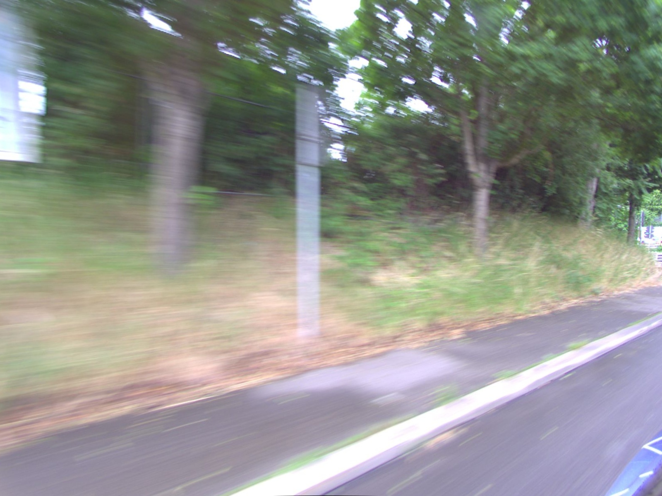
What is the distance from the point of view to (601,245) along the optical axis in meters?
15.6

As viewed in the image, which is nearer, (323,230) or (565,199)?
(323,230)

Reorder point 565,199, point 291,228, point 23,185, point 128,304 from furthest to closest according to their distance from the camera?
point 565,199, point 291,228, point 23,185, point 128,304

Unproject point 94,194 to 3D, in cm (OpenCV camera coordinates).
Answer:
(-332, -72, 572)

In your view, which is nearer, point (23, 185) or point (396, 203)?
point (23, 185)

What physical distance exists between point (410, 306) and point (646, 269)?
1228 cm

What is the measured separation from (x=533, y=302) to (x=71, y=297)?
8.03 metres

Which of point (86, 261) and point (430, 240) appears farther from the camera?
point (430, 240)

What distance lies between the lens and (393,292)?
7088 millimetres

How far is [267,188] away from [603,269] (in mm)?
9950

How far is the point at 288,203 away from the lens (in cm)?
803

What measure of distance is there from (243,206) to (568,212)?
14.7 metres

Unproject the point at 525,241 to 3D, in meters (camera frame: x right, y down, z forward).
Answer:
(6.07, -0.20, 12.86)

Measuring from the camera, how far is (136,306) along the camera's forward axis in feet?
14.7

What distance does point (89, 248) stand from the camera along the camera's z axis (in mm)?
4870

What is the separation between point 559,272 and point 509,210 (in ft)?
18.3

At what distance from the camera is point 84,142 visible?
6.63 m

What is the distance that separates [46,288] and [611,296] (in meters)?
12.0

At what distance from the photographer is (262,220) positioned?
7.48 meters

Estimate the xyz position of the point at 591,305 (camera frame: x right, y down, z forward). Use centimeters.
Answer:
(575, 122, 916)

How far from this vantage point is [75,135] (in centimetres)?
596

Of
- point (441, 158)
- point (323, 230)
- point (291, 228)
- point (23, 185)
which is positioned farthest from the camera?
point (441, 158)

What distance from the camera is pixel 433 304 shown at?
7.07 metres
